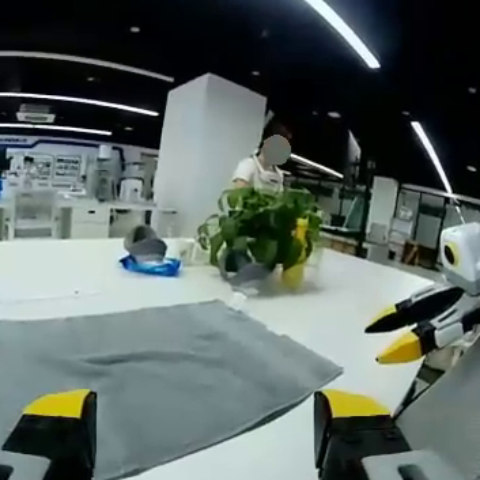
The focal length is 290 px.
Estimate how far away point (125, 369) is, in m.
0.356
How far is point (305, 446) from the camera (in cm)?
25.6
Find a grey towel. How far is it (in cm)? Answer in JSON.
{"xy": [182, 377], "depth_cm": 36.4}
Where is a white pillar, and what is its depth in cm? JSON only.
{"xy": [214, 118], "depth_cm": 341.5}
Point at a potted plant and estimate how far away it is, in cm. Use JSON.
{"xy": [256, 230], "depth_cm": 80.9}
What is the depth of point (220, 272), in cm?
84.6
